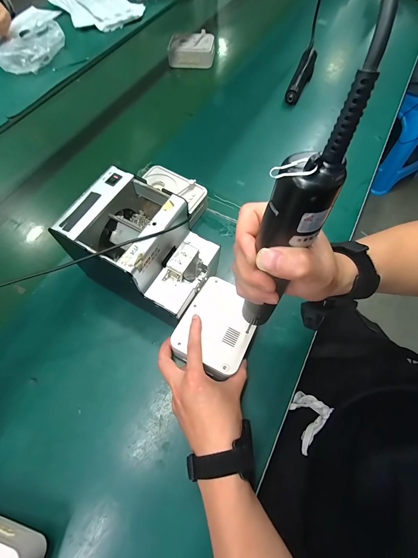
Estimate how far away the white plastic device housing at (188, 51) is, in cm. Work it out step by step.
Edge pixels: (167, 48), (214, 48)
Actual span across the line of sight ≈ 13.8 cm
Span in the image = 214 − 167 = 47 px
Focal length ≈ 260 px
Distance = focal length × actual span / span in the image = 260 × 13.8 / 47 = 76.3 cm
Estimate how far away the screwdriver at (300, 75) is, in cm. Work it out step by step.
Edge pixels: (313, 47), (287, 104)
Actual span across the line of sight ≈ 16.7 cm
Span in the image = √((313 − 287)² + (104 − 47)²) = 63 px
Distance = focal length × actual span / span in the image = 260 × 16.7 / 63 = 68.9 cm
